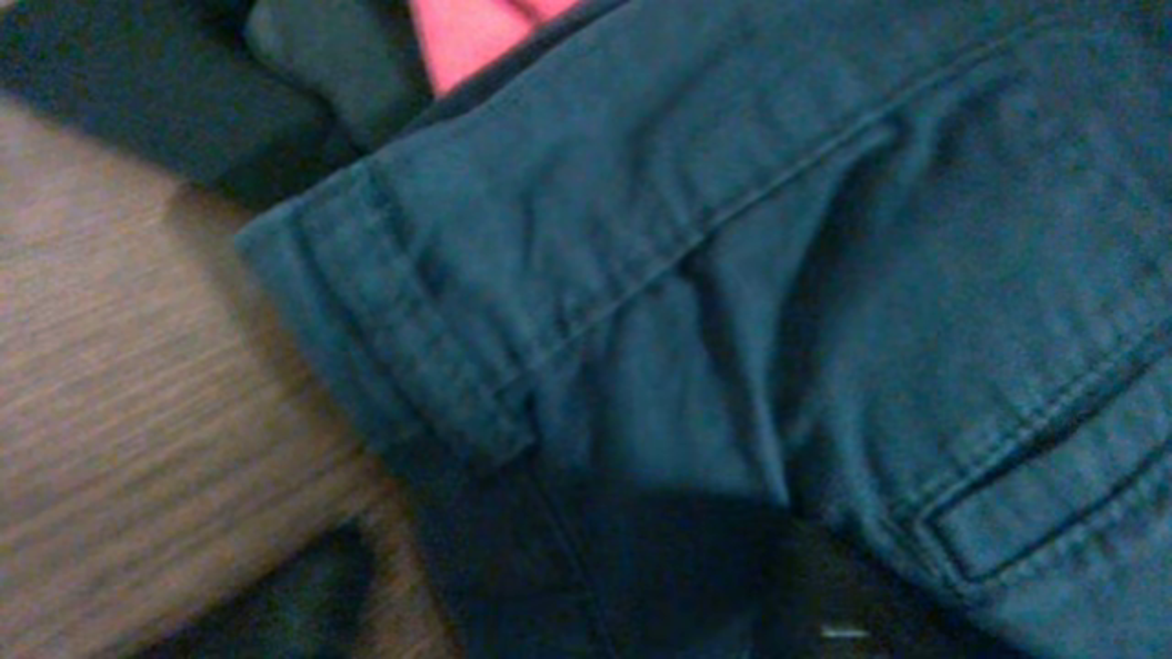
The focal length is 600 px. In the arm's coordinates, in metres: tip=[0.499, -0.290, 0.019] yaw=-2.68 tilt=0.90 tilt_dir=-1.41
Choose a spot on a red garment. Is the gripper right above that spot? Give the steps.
Red garment: pixel (469, 28)
Going straight down, the gripper lands at: (579, 545)
Error right in the picture ≈ -0.028 m
Error up in the picture ≈ 0.084 m
Picture right, in the arm's axes = (cos(yaw), sin(yaw)) = (cos(-2.68), sin(-2.68)) = (-0.895, -0.445)
Picture up, in the arm's axes = (-sin(yaw), cos(yaw)) = (0.445, -0.895)
Move = error right × picture right + error up × picture up = -0.028 × (-0.895, -0.445) + 0.084 × (0.445, -0.895) = (0.062, -0.063) m
New position = tip + move = (0.499, -0.290) + (0.062, -0.063) = (0.561, -0.353) m
Distance to move = √(0.062² + (-0.063)²) = 0.088 m
Lined up (within 0.02 m)? 0.088 ≥ 0.02, so no
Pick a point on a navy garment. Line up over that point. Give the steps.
Navy garment: pixel (738, 284)
Going straight down, the gripper lands at: (579, 545)
Error right in the picture ≈ 0.017 m
Error up in the picture ≈ 0.037 m
Picture right, in the arm's axes = (cos(yaw), sin(yaw)) = (cos(-2.68), sin(-2.68)) = (-0.895, -0.445)
Picture up, in the arm's axes = (-sin(yaw), cos(yaw)) = (0.445, -0.895)
Move = error right × picture right + error up × picture up = 0.017 × (-0.895, -0.445) + 0.037 × (0.445, -0.895) = (0.001, -0.041) m
New position = tip + move = (0.499, -0.290) + (0.001, -0.041) = (0.500, -0.331) m
Distance to move = √(0.001² + (-0.041)²) = 0.041 m
Already lined up (within 0.02 m)? 0.041 ≥ 0.02, so no
